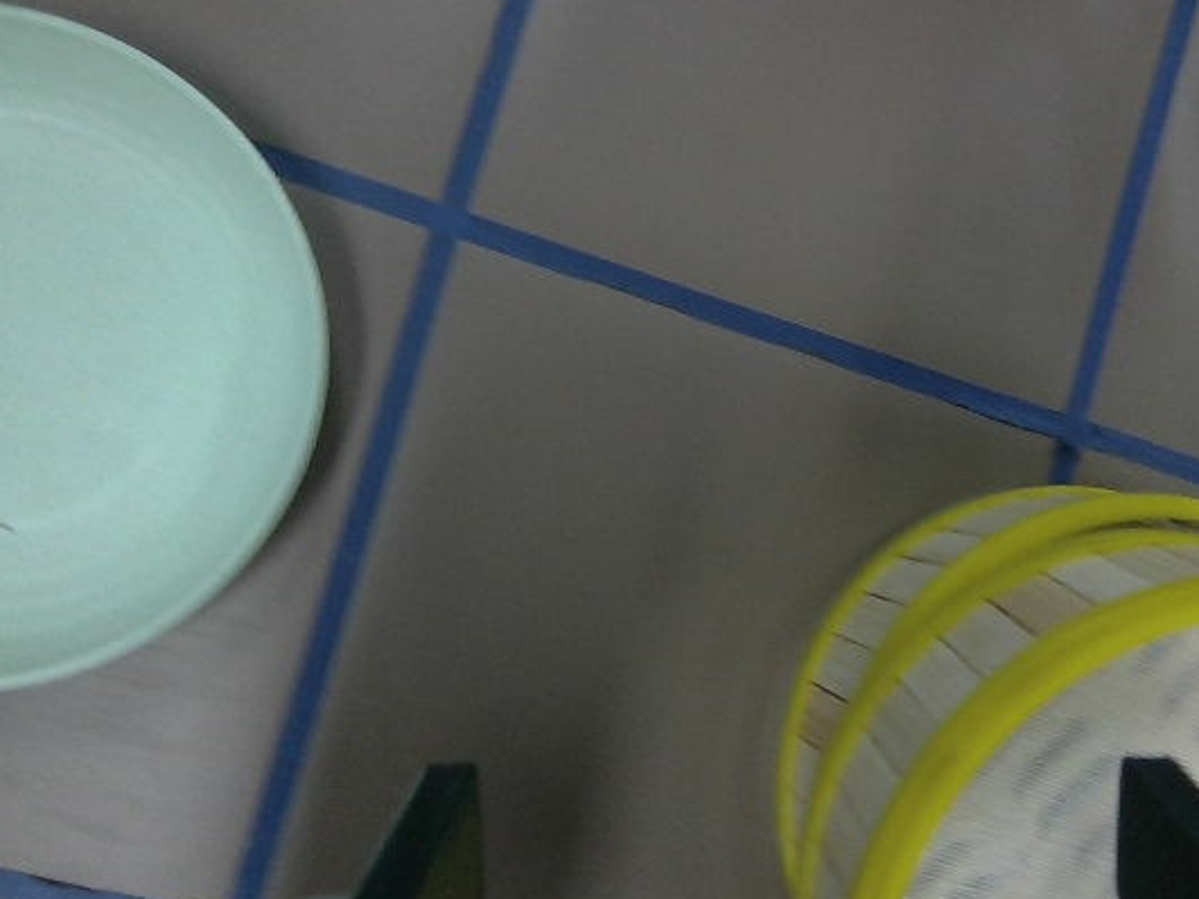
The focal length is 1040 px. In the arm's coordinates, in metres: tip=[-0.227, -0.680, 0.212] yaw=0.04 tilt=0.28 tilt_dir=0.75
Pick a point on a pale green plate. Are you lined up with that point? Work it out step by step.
Pale green plate: pixel (154, 328)
Spot straight below the gripper: (618, 619)
Offset right in the image ≈ -0.151 m
Offset up in the image ≈ 0.098 m
Image right, in the arm's axes = (cos(yaw), sin(yaw)) = (cos(0.04), sin(0.04)) = (0.999, 0.040)
Image up, in the arm's axes = (-sin(yaw), cos(yaw)) = (-0.040, 0.999)
Move = offset right * image right + offset up * image up = -0.151 * (0.999, 0.040) + 0.098 * (-0.040, 0.999) = (-0.155, 0.092) m
Goal = tip + move = (-0.227, -0.680) + (-0.155, 0.092) = (-0.382, -0.588) m
Distance to move = sqrt((-0.155)^2 + 0.092^2) = 0.180 m
Lined up (within 0.02 m)? 0.180 >= 0.02, so no
